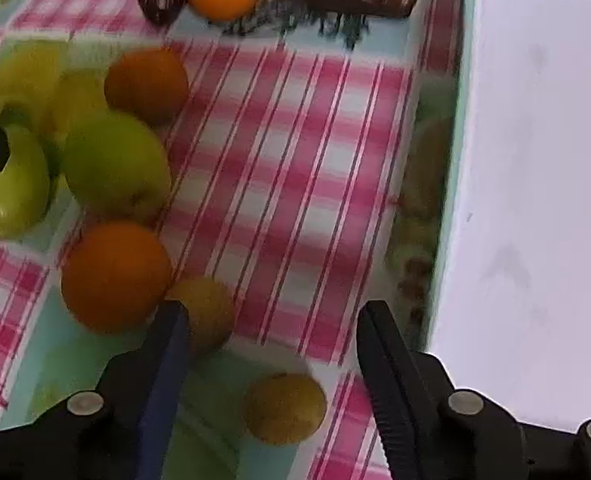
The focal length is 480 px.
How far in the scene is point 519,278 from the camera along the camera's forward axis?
0.153 metres

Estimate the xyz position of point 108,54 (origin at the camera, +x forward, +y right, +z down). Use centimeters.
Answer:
(21.9, -9.6, -9.4)

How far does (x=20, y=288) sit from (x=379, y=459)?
15.7cm

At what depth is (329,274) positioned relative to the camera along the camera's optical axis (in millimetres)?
167

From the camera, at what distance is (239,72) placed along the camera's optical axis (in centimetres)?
20.2

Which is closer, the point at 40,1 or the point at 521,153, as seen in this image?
the point at 521,153

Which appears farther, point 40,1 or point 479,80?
point 40,1

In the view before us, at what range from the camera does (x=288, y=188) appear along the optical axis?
181 millimetres

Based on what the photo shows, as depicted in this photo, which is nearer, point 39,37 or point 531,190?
point 531,190

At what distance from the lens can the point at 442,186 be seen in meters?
0.173

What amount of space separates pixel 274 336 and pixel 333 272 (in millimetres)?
30

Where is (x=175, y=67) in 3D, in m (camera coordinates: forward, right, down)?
(0.182, -0.049, -0.070)

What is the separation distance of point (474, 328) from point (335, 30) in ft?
0.467

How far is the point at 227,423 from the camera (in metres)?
0.154

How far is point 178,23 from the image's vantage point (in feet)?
0.720

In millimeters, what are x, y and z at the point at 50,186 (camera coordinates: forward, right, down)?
(184, -104, -21)

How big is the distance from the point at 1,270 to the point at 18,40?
0.149m

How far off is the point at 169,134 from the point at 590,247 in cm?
17.6

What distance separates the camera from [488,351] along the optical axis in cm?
14.8

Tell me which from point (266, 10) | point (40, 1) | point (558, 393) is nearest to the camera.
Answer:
point (558, 393)

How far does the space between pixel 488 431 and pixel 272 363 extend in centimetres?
9.9

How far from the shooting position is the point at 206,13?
0.662ft

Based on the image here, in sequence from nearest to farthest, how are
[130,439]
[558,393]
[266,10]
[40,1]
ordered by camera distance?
[130,439], [558,393], [266,10], [40,1]
